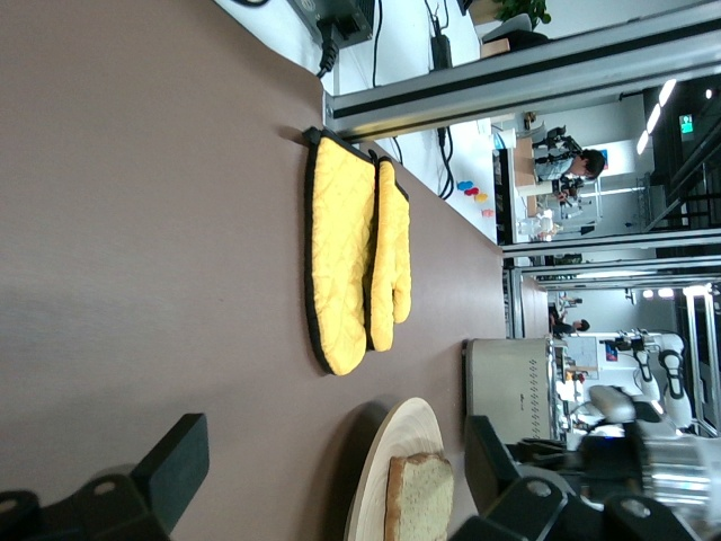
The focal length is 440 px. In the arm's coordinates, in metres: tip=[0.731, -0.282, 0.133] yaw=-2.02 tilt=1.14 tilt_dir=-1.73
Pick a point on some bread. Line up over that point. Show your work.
Bread: at (419, 495)
Going straight down, the gripper lands at: (102, 420)
Gap right in the picture ≈ 0.389 m
Gap up in the picture ≈ -0.140 m
Picture right, in the arm's axes = (cos(yaw), sin(yaw)) = (cos(-2.02), sin(-2.02)) = (-0.434, -0.901)
Picture up, in the arm's axes = (-sin(yaw), cos(yaw)) = (0.901, -0.434)
Move = gap right * picture right + gap up * picture up = 0.389 * (-0.434, -0.901) + (-0.140) * (0.901, -0.434) = (-0.295, -0.290) m
Target = tip + move = (0.731, -0.282) + (-0.295, -0.290) = (0.436, -0.572) m
Length of the move = sqrt((-0.295)^2 + (-0.290)^2) = 0.414 m
Lined up before the move (within 0.02 m)? 0.414 >= 0.02, so no
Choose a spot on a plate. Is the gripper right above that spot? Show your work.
Plate: at (409, 431)
Going straight down, the gripper lands at: (102, 420)
Gap right in the picture ≈ 0.383 m
Gap up in the picture ≈ -0.064 m
Picture right, in the arm's axes = (cos(yaw), sin(yaw)) = (cos(-2.02), sin(-2.02)) = (-0.434, -0.901)
Picture up, in the arm's axes = (-sin(yaw), cos(yaw)) = (0.901, -0.434)
Move = gap right * picture right + gap up * picture up = 0.383 * (-0.434, -0.901) + (-0.064) * (0.901, -0.434) = (-0.224, -0.317) m
Target = tip + move = (0.731, -0.282) + (-0.224, -0.317) = (0.507, -0.599) m
Length of the move = sqrt((-0.224)^2 + (-0.317)^2) = 0.388 m
Lined up (within 0.02 m)? 0.388 >= 0.02, so no
